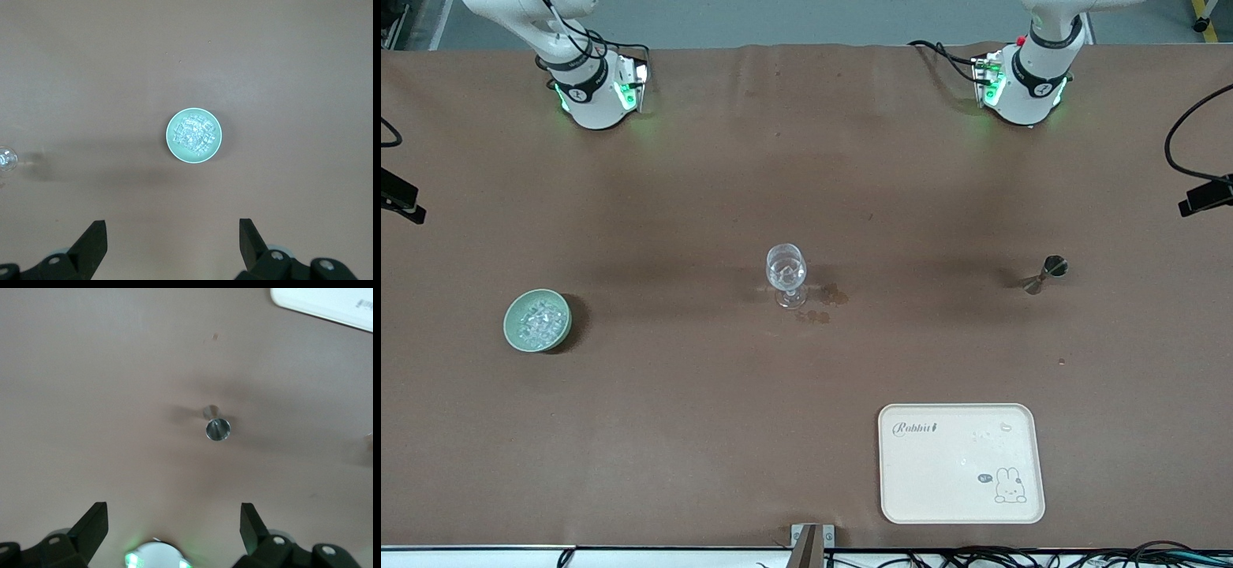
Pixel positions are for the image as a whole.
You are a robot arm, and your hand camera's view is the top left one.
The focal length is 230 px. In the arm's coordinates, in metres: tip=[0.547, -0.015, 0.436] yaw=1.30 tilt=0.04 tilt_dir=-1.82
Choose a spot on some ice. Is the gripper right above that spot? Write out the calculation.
Ice: pixel (194, 135)
Spot straight below the gripper: (188, 145)
Error right in the picture ≈ 0.017 m
Error up in the picture ≈ 0.026 m
Picture right, in the arm's axes = (cos(yaw), sin(yaw)) = (cos(1.30), sin(1.30)) = (0.267, 0.964)
Picture up, in the arm's axes = (-sin(yaw), cos(yaw)) = (-0.964, 0.267)
Move = error right × picture right + error up × picture up = 0.017 × (0.267, 0.964) + 0.026 × (-0.964, 0.267) = (-0.021, 0.023) m
Target = tip + move = (0.547, -0.015) + (-0.021, 0.023) = (0.526, 0.008) m
Length of the move = √((-0.021)² + 0.023²) = 0.031 m
Lined up (within 0.02 m)? 0.031 ≥ 0.02, so no
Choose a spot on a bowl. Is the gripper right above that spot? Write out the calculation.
Bowl: pixel (171, 143)
Spot straight below the gripper: (188, 145)
Error right in the picture ≈ -0.042 m
Error up in the picture ≈ 0.005 m
Picture right, in the arm's axes = (cos(yaw), sin(yaw)) = (cos(1.30), sin(1.30)) = (0.267, 0.964)
Picture up, in the arm's axes = (-sin(yaw), cos(yaw)) = (-0.964, 0.267)
Move = error right × picture right + error up × picture up = -0.042 × (0.267, 0.964) + 0.005 × (-0.964, 0.267) = (-0.016, -0.039) m
Target = tip + move = (0.547, -0.015) + (-0.016, -0.039) = (0.531, -0.054) m
Length of the move = √((-0.016)² + (-0.039)²) = 0.042 m
Lined up (within 0.02 m)? 0.042 ≥ 0.02, so no
